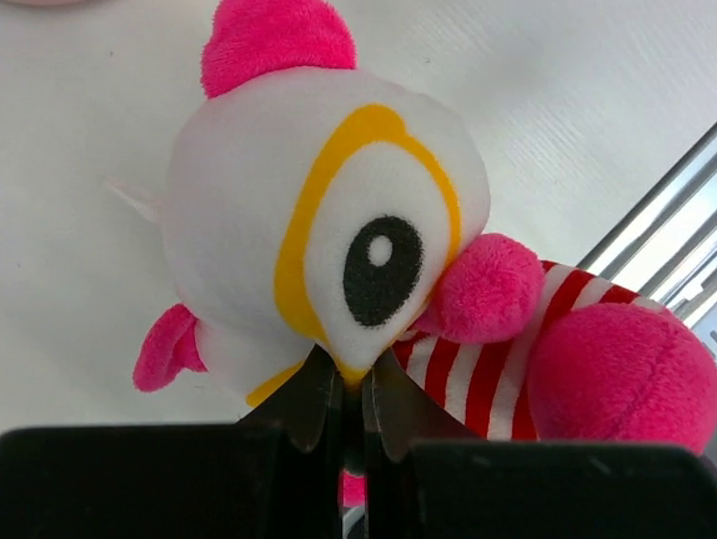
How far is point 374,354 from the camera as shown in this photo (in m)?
0.10

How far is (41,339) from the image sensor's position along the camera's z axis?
29.8 centimetres

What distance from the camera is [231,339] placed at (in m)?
0.13

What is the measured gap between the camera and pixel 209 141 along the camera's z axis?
0.11 metres

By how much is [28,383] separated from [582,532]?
355 millimetres

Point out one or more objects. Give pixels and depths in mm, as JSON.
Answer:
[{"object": "white-headed doll", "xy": [332, 240], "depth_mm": 96}]

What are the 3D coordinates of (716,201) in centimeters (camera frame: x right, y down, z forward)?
(24.5, -4.6, 33.5)

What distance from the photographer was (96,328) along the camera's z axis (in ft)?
0.99

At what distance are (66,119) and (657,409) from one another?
1.041 ft

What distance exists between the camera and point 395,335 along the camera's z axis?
0.10 meters

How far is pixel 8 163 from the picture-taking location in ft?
0.92

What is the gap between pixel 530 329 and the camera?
122mm

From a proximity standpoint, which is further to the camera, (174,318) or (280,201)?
(174,318)

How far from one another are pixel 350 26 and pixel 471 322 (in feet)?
0.80

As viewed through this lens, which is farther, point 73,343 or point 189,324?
point 73,343

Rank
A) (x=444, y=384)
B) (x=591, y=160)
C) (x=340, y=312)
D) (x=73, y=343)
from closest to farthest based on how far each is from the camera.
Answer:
(x=340, y=312) → (x=444, y=384) → (x=73, y=343) → (x=591, y=160)

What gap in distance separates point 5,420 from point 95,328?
8.5 cm

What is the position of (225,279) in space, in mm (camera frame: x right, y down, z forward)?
(-30, 2, 109)
